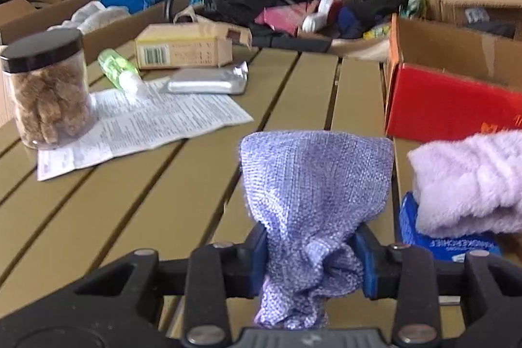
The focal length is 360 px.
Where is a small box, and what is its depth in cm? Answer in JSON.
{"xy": [186, 51], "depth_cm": 42.7}
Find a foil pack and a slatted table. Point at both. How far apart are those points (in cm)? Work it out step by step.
Foil pack: pixel (207, 82), depth ≈ 38.7 cm
Slatted table: pixel (123, 205), depth ≈ 22.8 cm
Offset in the image plane ≈ 11.2 cm
Depth offset = 38.7 - 22.8 = 15.9 cm
Straight-line distance = sqrt(offset in the image plane^2 + depth offset^2) = sqrt(11.2^2 + 15.9^2) = 19.4 cm
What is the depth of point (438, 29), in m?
0.486
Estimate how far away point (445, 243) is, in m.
0.186
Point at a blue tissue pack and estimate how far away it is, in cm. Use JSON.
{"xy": [452, 244], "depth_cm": 18.5}
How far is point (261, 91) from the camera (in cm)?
40.3
